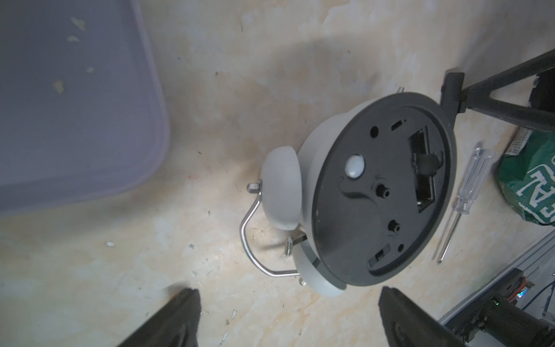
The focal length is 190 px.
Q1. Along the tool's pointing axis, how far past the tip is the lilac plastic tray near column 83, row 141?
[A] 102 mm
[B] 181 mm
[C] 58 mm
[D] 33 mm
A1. D

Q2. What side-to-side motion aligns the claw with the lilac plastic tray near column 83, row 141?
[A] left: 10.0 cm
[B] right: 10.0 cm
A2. A

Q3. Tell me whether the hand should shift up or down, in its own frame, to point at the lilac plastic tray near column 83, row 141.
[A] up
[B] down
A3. A

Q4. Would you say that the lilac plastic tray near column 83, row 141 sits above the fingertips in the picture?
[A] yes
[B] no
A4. A

